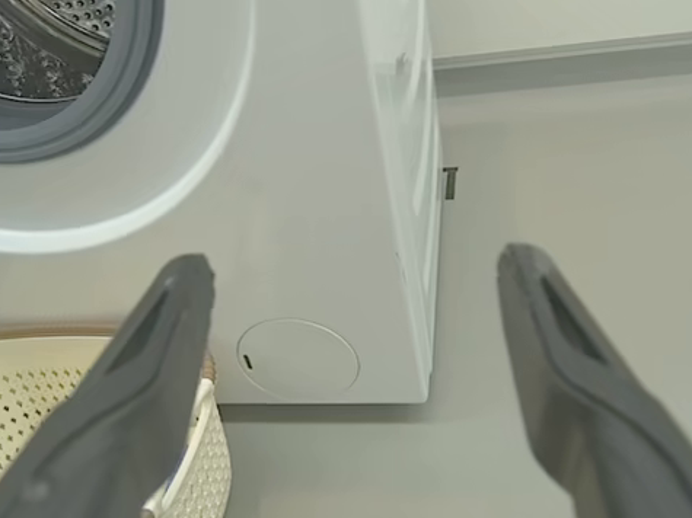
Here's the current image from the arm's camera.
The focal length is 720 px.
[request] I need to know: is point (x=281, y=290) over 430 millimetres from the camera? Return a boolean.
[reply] true
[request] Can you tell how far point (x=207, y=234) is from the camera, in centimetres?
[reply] Roughly 56.4 centimetres from the viewpoint.
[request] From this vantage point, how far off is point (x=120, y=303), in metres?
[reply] Close to 0.632 metres.
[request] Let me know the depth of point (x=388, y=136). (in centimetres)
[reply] Approximately 49.8 centimetres.
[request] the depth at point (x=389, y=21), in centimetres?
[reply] Approximately 51.3 centimetres.
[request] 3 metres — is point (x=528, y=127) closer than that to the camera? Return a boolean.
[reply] true
